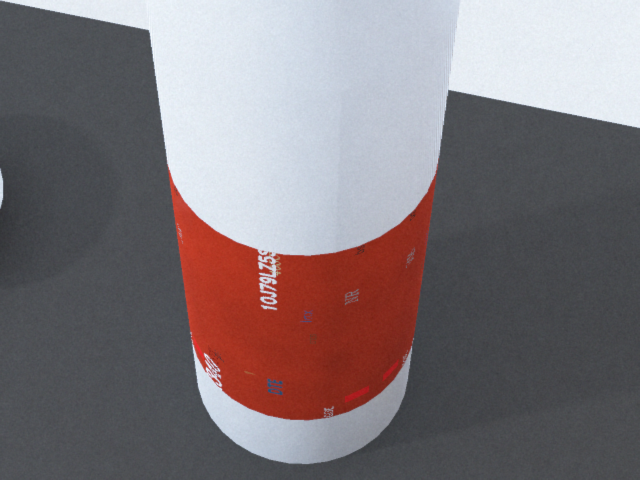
Depth reading at the surface at (487, 114)? 64.9 cm.
Depth reading at the surface at (398, 245)? 43.9 cm.
Depth reading at the surface at (436, 225)? 61.4 cm.
Depth reading at the surface at (511, 264)? 60.4 cm.
